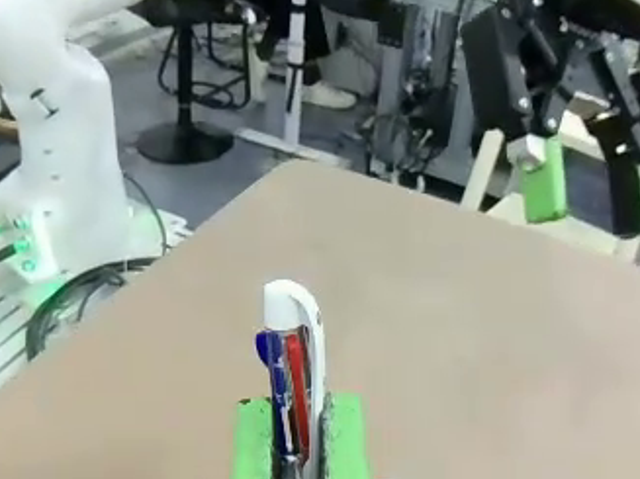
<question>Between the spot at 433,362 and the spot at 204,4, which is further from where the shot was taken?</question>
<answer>The spot at 204,4 is the farther one.</answer>
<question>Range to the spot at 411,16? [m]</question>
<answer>Close to 2.29 m.</answer>
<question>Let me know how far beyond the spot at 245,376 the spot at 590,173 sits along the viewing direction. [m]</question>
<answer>2.18 m.</answer>
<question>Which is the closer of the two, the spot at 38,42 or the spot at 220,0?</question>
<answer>It's the spot at 38,42.</answer>
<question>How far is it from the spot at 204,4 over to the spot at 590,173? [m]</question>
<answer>I'd say 1.61 m.</answer>
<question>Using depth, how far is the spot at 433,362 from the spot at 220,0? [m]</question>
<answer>The distance is about 2.23 m.</answer>
